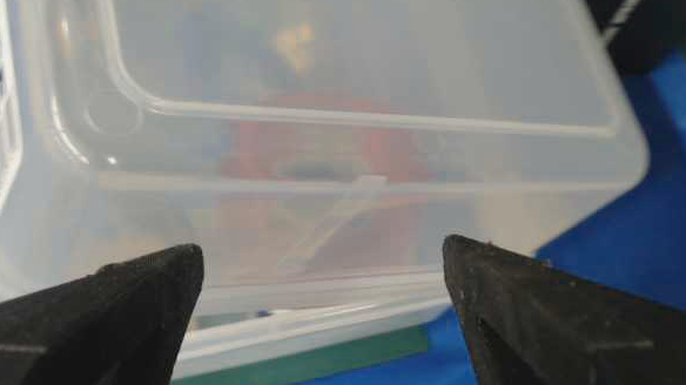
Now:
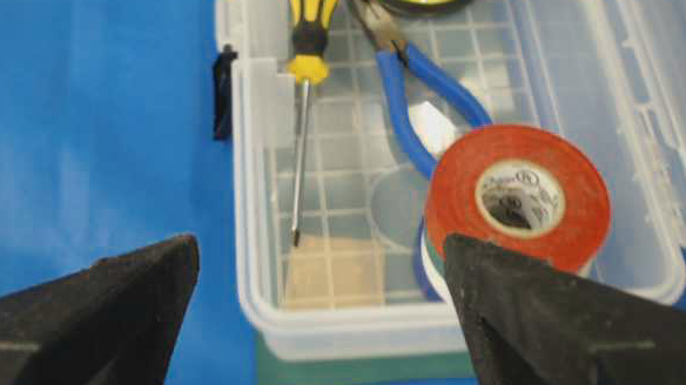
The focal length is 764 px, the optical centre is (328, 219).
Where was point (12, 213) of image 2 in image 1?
out of view
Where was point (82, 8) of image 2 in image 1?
out of view
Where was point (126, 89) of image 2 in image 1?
out of view
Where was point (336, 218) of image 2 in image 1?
hidden
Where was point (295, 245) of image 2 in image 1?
hidden
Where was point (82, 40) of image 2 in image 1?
out of view
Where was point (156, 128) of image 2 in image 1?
out of view
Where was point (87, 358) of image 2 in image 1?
on the gripper
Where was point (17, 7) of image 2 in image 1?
out of view
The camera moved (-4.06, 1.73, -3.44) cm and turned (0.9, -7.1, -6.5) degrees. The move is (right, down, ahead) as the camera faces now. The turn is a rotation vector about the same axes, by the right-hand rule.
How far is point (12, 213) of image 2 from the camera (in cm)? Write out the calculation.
Match in image 1: out of view, so can't triangulate
Estimated depth ≈ 39.9 cm
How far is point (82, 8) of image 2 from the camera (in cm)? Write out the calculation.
Match in image 1: out of view, so can't triangulate
Estimated depth ≈ 46.0 cm
